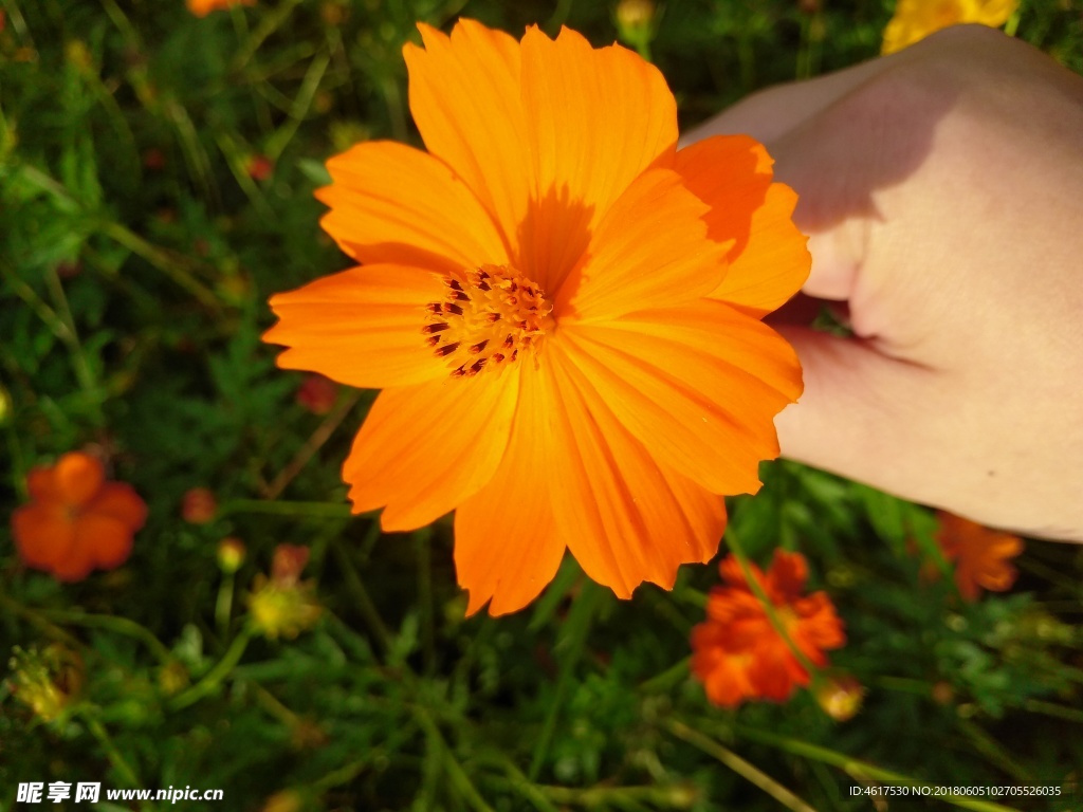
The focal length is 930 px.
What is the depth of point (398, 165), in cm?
9.3
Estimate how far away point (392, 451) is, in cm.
9.6
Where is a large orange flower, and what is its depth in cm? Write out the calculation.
Pixel: (551, 314)
Endpoints: (508, 37), (621, 595)
Span in the image = sqrt((621 - 508)**2 + (595 - 37)**2) = 569 px
True span ~ 5.6 cm
Distance = focal length * true span / span in the image = 930 * 5.6 / 569 = 9.2 cm
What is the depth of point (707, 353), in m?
0.086
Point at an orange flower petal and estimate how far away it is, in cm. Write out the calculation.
Pixel: (585, 143)
Endpoints: (552, 288), (606, 48)
Span in the image = sqrt((606 - 552)**2 + (288 - 48)**2) = 246 px
True span ~ 2.3 cm
Distance = focal length * true span / span in the image = 930 * 2.3 / 246 = 8.7 cm
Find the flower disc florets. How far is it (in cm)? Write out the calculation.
Pixel: (488, 319)
Endpoints: (432, 346), (543, 294)
Span in the image = sqrt((543 - 432)**2 + (346 - 294)**2) = 123 px
True span ~ 1.2 cm
Distance = focal length * true span / span in the image = 930 * 1.2 / 123 = 9.1 cm
